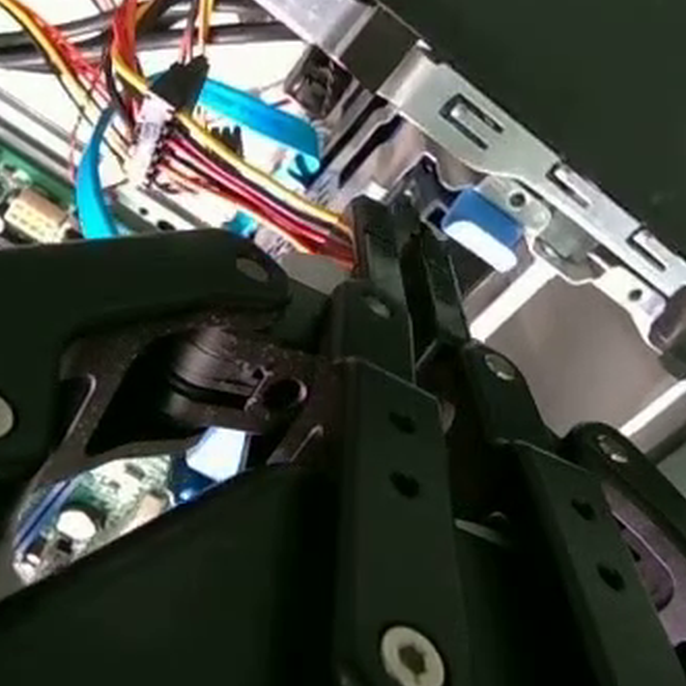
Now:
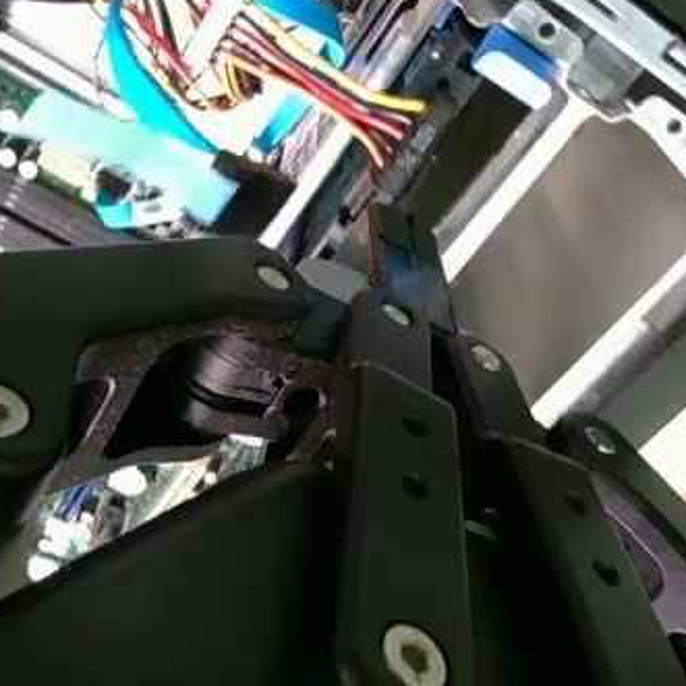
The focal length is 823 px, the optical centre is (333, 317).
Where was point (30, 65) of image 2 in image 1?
[4, 118]
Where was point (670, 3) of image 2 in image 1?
[637, 200]
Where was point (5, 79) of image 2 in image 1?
out of view
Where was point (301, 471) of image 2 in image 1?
on the gripper
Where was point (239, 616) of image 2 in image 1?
on the gripper
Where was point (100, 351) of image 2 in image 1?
on the gripper
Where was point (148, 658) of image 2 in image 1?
on the gripper
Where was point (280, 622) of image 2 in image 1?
on the gripper
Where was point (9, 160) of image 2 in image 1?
out of view
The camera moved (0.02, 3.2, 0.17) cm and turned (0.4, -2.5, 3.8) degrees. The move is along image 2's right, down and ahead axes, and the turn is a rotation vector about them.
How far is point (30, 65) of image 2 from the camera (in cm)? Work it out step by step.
Match in image 1: (4, 118)
Lens distortion: small
Corrected for the turn = (4, 118) rotated by (-0.4, 2.5, -3.8) degrees = (33, 148)
Shift in y = 148 - 65 = 83 px
Pixels from centre = 148 - 317 = -169 px
Depth = (focal length * move down - pixels from centre * move ahead) / shift = (823 * 3.2 - (-169) * 0.17) / 83 = (2633.6 - (-28.73)) / 83 = 2662.33 / 83 = 32.1 cm
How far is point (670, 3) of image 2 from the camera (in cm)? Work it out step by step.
Match in image 1: (637, 200)
Lens distortion: small
Corrected for the turn = (637, 200) rotated by (-0.4, 2.5, -3.8) degrees = (670, 182)
Shift in y = 182 - 3 = 179 px
Pixels from centre = 182 - 317 = -135 px
Depth = (focal length * move down - pixels from centre * move ahead) / shift = (823 * 3.2 - (-135) * 0.17) / 179 = (2633.6 - (-22.95)) / 179 = 2656.55 / 179 = 14.8 cm
